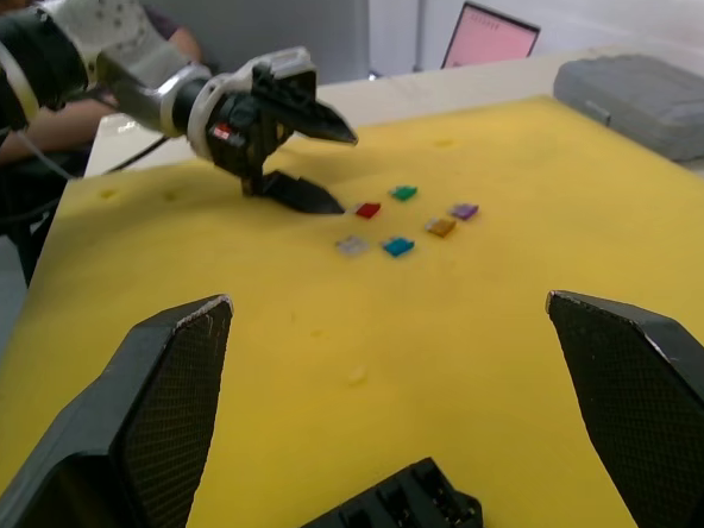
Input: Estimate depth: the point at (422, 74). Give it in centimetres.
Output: About 66.0 cm.
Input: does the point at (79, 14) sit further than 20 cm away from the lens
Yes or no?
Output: yes
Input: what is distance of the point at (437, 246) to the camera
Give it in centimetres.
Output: 32.2 cm or so.
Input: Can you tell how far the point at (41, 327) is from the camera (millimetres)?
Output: Estimated at 278 mm.
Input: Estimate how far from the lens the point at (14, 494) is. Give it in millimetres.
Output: Approximately 52 mm.
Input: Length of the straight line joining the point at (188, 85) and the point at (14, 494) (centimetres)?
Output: 35.7 cm
